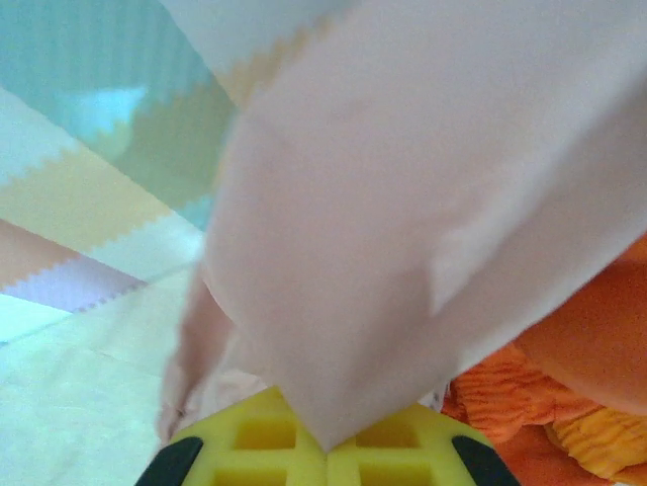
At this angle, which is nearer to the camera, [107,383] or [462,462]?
[462,462]

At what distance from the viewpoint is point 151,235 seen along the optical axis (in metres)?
0.321

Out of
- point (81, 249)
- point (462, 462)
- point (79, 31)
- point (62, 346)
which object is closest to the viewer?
point (462, 462)

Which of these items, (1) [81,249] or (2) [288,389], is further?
(1) [81,249]

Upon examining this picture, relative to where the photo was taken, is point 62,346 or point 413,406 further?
point 62,346

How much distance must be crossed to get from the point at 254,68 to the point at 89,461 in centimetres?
34.2

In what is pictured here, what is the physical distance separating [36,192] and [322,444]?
0.879 feet

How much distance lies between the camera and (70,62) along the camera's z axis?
185 mm

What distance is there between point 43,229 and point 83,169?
0.235 ft

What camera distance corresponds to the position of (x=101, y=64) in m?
0.190

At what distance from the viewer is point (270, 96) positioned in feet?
0.740

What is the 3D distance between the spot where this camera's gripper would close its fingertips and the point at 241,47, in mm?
180

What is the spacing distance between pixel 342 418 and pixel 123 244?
0.302 metres

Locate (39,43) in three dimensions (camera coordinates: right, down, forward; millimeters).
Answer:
(-124, -89, 175)

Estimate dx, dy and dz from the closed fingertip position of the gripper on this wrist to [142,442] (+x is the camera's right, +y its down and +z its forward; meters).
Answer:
(-0.147, 0.128, 0.231)

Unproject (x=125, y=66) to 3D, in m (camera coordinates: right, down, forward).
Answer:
(-0.095, -0.088, 0.195)

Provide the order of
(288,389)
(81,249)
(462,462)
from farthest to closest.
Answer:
(81,249)
(288,389)
(462,462)

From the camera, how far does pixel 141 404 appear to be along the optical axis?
33.7cm

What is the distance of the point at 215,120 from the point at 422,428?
21.8cm

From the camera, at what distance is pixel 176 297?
0.365m

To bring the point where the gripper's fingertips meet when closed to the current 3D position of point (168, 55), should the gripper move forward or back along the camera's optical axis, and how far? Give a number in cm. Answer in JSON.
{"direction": "forward", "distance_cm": 10.3}

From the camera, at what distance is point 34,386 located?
377 millimetres

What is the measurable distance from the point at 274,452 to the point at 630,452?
20.1 centimetres

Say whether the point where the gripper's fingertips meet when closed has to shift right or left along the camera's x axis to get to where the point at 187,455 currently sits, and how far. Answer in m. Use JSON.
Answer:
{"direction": "left", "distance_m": 0.021}

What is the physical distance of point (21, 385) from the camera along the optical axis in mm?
382

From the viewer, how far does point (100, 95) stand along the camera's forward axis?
0.204m

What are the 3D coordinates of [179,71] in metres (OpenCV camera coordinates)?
(-0.072, -0.090, 0.205)
